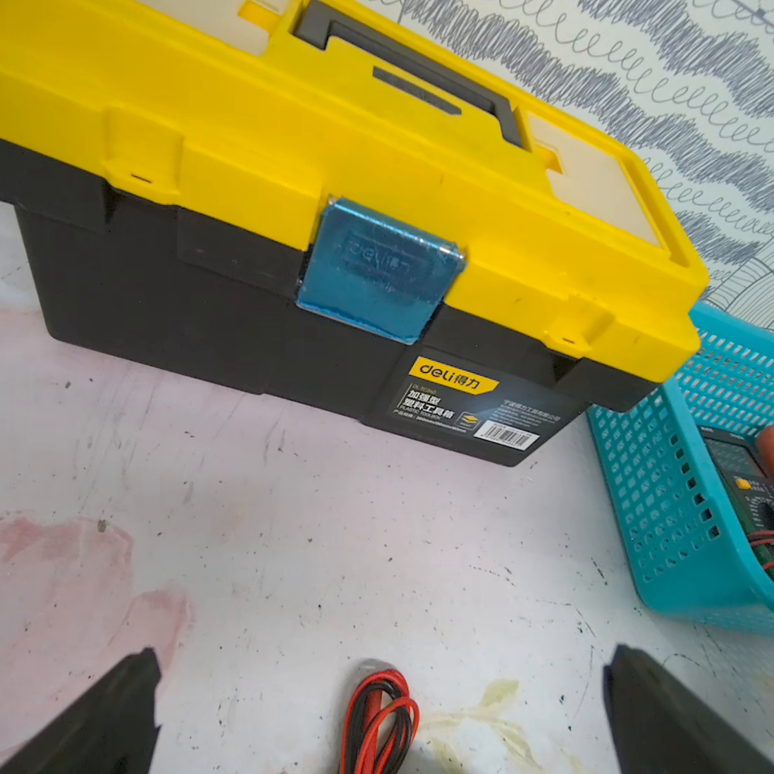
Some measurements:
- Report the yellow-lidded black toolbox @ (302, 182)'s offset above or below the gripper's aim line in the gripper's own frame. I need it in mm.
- 78 mm up
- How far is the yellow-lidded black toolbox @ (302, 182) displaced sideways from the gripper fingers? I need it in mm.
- 34 mm left
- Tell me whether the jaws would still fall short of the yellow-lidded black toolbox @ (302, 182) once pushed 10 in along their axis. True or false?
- False
